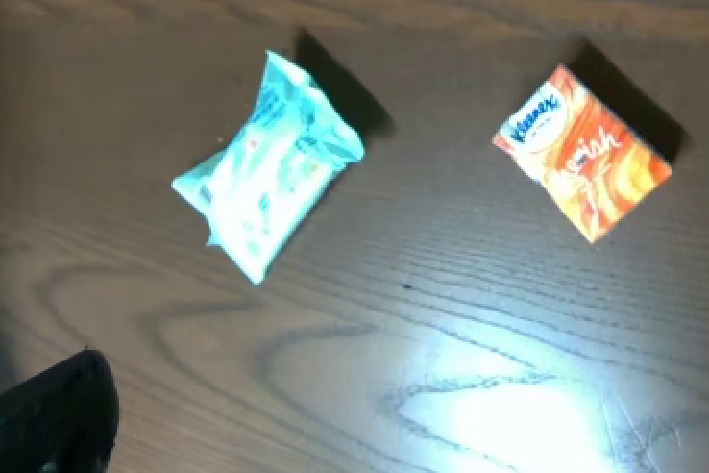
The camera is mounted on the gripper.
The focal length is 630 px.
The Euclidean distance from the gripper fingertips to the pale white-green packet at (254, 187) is 11 inches.
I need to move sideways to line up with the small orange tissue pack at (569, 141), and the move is 3 inches to the right.
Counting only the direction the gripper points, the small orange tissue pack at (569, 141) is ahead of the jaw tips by 8 inches.
